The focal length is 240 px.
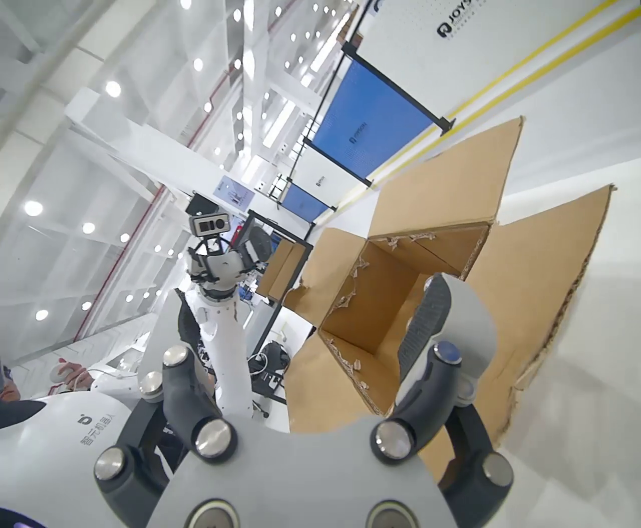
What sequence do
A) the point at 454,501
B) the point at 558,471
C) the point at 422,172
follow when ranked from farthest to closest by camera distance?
the point at 422,172, the point at 558,471, the point at 454,501

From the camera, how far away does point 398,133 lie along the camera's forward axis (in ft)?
8.12

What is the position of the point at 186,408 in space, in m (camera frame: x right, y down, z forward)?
(-0.034, 0.039, 0.064)

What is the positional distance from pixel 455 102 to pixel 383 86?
0.63 meters

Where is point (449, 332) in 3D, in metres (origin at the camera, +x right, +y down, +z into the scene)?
(0.042, 0.021, 0.075)

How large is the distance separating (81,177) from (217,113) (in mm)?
2852

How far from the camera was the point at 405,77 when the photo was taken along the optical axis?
6.326 feet

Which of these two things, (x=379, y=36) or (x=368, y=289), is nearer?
(x=368, y=289)

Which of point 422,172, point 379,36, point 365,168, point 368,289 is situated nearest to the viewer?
point 422,172

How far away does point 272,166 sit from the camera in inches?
240.16

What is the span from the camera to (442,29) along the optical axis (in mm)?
1511

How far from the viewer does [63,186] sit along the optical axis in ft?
11.91

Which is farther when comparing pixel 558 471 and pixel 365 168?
pixel 365 168

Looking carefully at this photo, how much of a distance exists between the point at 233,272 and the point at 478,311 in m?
0.37

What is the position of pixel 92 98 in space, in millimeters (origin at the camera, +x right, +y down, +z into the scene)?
(-2969, -2231, 2989)

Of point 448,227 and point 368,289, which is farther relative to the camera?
point 368,289

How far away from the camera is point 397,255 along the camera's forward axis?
0.52 m

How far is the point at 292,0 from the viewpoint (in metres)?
4.47

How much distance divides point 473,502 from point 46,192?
5413mm

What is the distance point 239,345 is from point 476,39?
231.5 cm

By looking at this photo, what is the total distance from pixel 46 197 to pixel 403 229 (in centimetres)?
530.8

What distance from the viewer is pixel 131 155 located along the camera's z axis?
397.0 centimetres

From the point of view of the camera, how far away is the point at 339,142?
3023 millimetres
